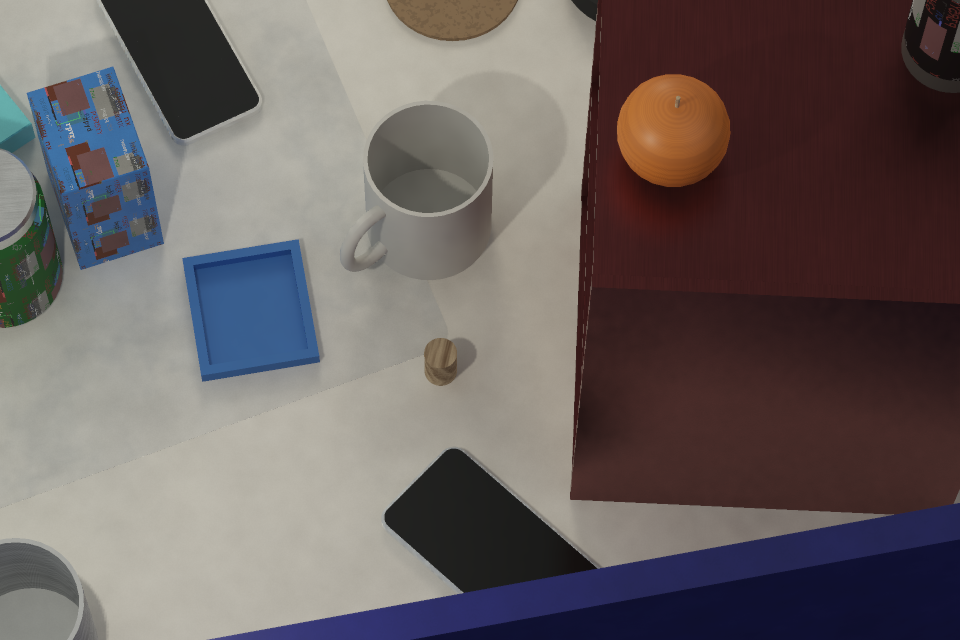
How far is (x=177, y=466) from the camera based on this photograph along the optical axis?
209.7cm

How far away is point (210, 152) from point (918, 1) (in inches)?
24.13

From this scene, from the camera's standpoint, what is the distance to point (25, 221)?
2025 millimetres

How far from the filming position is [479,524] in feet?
6.801

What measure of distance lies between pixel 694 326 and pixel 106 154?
1.508ft

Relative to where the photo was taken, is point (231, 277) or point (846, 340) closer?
point (846, 340)

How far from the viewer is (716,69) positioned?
6.011ft

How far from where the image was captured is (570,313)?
7.039 ft

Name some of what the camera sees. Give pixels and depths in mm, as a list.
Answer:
- mug [424, 179]: 2182 mm
- box [96, 167]: 2054 mm

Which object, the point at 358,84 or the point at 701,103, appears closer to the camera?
the point at 701,103

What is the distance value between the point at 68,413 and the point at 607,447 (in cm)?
38.1

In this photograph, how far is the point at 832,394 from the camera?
190.2 centimetres

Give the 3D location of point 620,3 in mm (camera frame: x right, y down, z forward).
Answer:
(84, -189, 1850)

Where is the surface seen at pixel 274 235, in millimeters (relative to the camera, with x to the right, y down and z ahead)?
(-144, -59, 2167)

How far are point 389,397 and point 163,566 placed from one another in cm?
19.4

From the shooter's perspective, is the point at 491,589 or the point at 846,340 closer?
the point at 491,589

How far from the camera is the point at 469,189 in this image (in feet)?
7.149

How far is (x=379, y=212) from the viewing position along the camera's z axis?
207.9 centimetres
